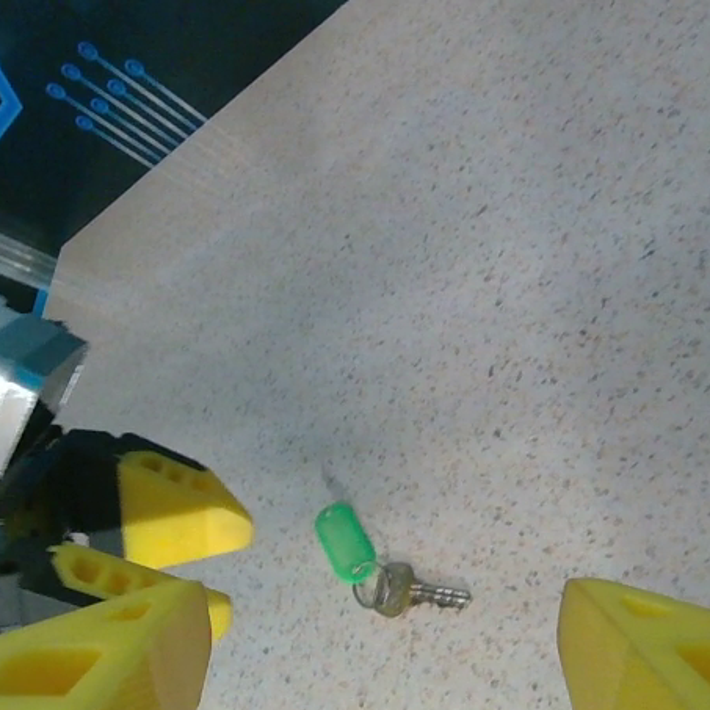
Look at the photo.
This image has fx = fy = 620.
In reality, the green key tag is 2.4 centimetres wide.
